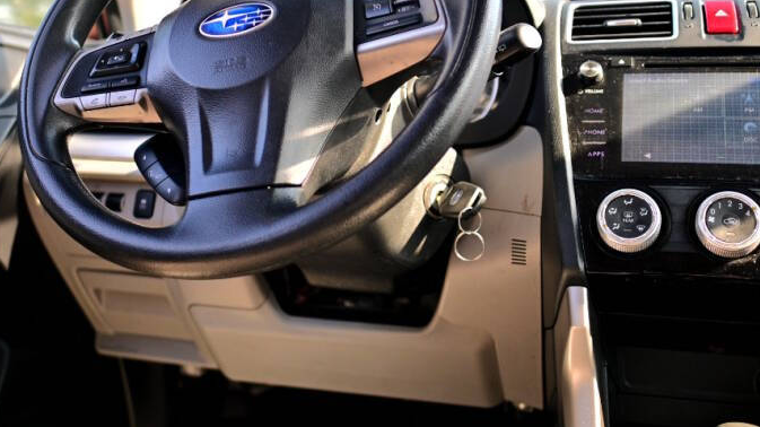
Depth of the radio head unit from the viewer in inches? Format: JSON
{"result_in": 33.0}
